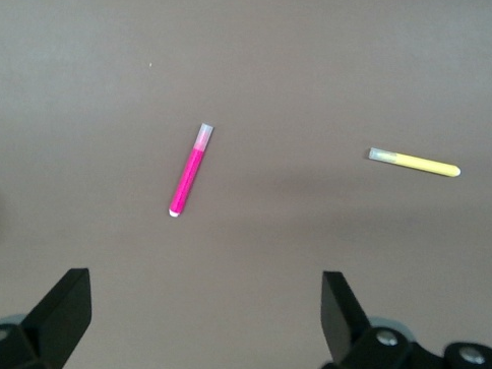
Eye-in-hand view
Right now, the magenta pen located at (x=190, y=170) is 378mm from the gripper tips.
